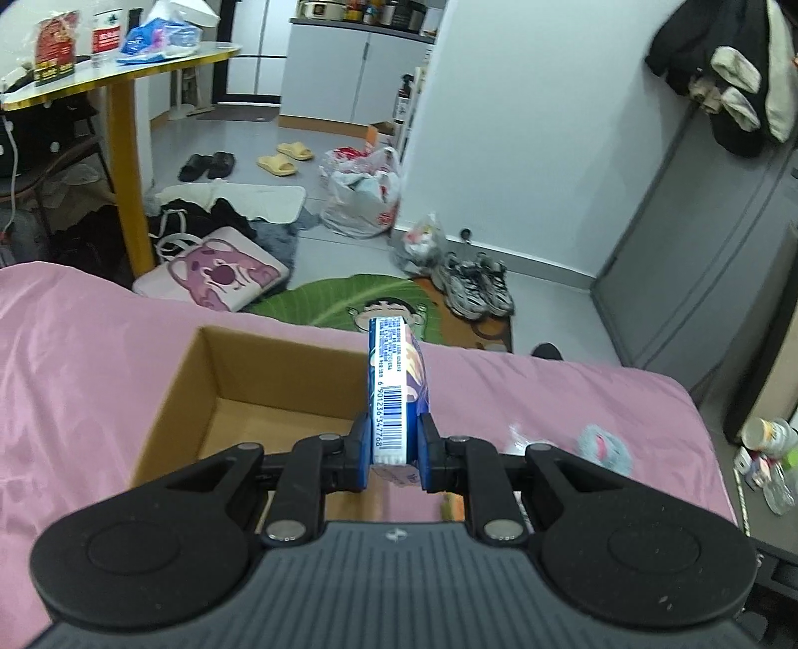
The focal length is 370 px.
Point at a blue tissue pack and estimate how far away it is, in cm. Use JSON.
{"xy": [397, 395], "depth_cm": 14.2}
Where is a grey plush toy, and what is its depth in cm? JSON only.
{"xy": [604, 447], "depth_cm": 30.5}
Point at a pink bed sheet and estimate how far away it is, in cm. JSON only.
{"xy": [90, 360], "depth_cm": 30.4}
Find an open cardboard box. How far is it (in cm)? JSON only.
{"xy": [280, 395], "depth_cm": 31.3}
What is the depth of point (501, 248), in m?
1.390
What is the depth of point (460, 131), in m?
1.078
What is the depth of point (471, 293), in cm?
114.3
